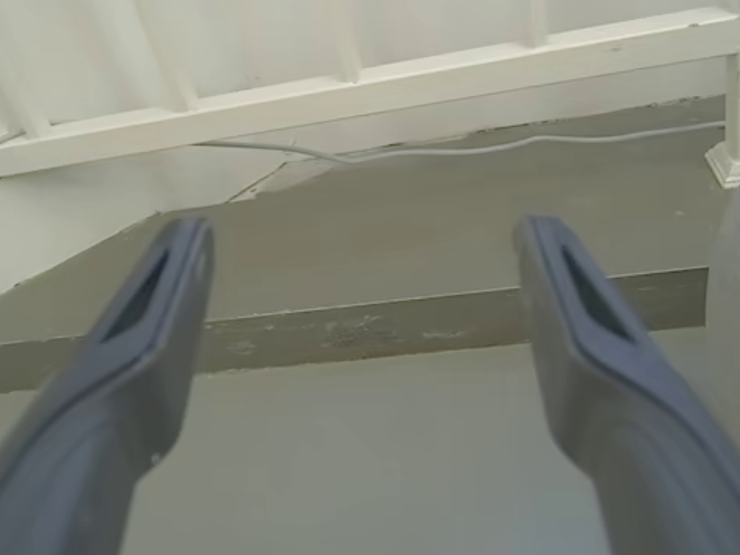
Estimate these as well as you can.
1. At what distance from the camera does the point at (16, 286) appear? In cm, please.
96.0 cm.
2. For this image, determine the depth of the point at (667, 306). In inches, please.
28.8 in.
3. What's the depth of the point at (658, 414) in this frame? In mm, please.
81 mm.
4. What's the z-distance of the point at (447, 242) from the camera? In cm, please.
82.3 cm.
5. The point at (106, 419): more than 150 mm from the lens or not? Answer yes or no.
No.
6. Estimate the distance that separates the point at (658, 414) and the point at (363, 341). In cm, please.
72.3 cm.
